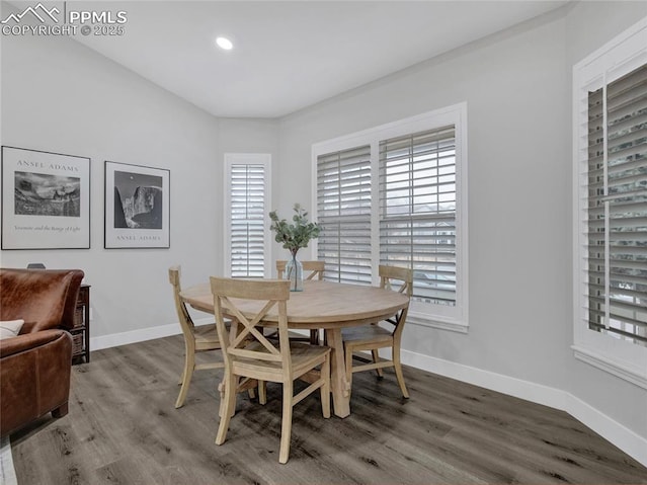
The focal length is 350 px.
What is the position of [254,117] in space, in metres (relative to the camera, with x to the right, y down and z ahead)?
(-0.93, -1.68, 4.78)

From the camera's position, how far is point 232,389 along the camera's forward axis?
6.82 ft

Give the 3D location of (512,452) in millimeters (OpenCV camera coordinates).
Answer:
(1049, 1161, 1960)

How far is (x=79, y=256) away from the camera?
368cm

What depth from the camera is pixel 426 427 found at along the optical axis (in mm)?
2218

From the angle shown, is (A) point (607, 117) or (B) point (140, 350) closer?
(A) point (607, 117)

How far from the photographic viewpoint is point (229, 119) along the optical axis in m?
4.81

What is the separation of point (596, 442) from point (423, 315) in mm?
1441

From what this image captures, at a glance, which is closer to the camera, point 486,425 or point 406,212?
point 486,425

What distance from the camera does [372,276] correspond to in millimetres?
3685

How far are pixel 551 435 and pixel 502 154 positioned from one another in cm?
195

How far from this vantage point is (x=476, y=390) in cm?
277

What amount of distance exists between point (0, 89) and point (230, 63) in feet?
6.74

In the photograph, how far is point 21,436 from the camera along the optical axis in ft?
7.00

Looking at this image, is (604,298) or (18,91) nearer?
(604,298)

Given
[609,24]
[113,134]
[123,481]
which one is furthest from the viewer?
[113,134]

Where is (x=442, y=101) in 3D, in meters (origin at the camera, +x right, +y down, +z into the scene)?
(1.05, -1.23, 3.10)

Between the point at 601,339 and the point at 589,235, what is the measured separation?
0.64 metres

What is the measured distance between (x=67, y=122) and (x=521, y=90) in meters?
4.19

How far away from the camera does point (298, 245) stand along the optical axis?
2752 millimetres

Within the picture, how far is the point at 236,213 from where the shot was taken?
483 cm

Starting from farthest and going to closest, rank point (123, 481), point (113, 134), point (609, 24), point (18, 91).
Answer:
point (113, 134) > point (18, 91) > point (609, 24) > point (123, 481)

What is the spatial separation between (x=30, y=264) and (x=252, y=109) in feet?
9.54
